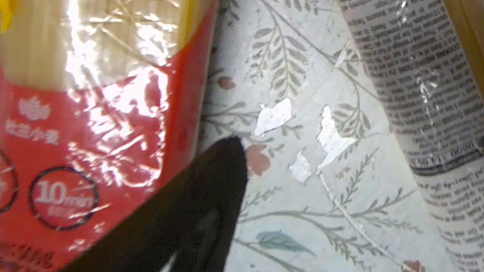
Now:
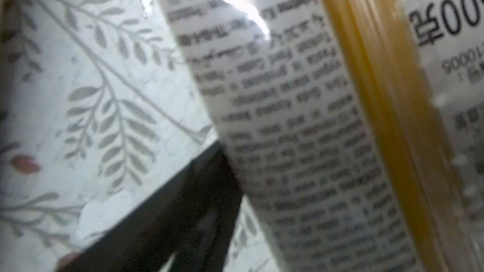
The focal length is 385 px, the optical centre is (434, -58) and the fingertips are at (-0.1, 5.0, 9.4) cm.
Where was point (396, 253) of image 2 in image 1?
[471, 99]
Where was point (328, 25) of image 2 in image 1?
out of view
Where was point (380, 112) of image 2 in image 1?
[456, 8]
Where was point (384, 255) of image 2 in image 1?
[464, 99]
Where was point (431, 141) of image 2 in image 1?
out of view
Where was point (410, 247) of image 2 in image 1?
[479, 95]
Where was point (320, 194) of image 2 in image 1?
[425, 60]
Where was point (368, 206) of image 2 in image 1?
[453, 67]
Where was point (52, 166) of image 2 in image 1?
[242, 84]
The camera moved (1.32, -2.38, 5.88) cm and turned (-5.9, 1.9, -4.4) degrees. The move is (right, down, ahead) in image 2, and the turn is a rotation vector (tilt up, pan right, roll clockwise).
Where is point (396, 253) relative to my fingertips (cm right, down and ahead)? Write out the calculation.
Same point in image 1: (471, 99)
Lens distortion: small
With the camera's turn undone = (471, 99) rotated by (5.9, -1.9, 4.4) degrees = (447, 56)
Shift in y = 56 − 253 = -197 px
Pixels from centre = 56 − (-58) = 114 px
Depth = (focal length × move down − pixels from centre × move ahead) / shift = (385 × (-2.38) − 114 × 5.88) / (-197) = (-916.3 − 670.32) / (-197) = -1586.62 / (-197) = 8.1 cm
Right of the camera ≈ -0.8 cm
Down from the camera ≈ 6.1 cm
Offset = (right, down, depth) − fingertips = (-0.8, 6.1, 8.1) − (-0.1, 5.0, 9.4) = (-0.7, 1.1, -1.3) cm
If I closed now, would that point be between the fingertips? yes
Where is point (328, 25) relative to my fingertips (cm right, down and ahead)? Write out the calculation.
Same point in image 1: out of view, so can't triangulate
Depth ≈ 7.5 cm
Right of the camera = (x − centre x) × depth / focal length = (328 − 434) × 7.5 / 385 = -2.1 cm
Down from the camera = (y − centre y) × depth / focal length = (25 − (-58)) × 7.5 / 385 = 1.6 cm
Offset = (right, down, depth) − fingertips = (-2.1, 1.6, 7.5) − (-0.1, 5.0, 9.4) = (-2.0, -3.4, -1.9) cm
If I closed now, would that point be between the fingertips? no
